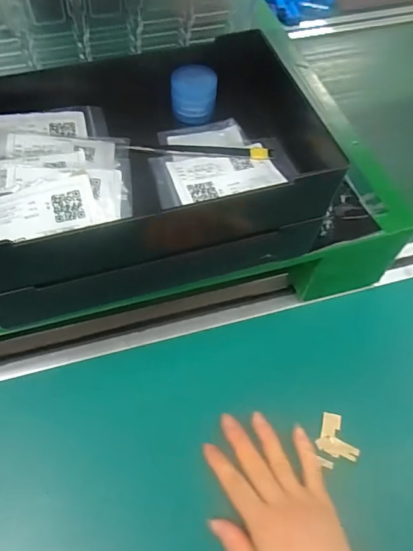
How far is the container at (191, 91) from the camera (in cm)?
36.9
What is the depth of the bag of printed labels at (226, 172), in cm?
35.4
